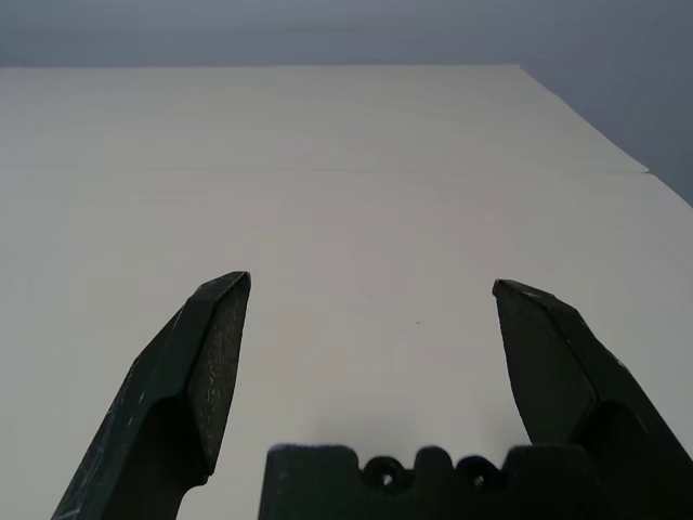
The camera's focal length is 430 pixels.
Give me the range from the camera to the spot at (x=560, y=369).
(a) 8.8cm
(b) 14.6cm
(a)
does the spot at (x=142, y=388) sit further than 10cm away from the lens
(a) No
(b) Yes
(a)
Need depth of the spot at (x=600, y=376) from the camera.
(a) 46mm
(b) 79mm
(b)
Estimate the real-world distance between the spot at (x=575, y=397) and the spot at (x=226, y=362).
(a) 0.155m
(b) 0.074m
(b)
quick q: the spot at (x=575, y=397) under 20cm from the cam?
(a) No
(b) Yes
(b)
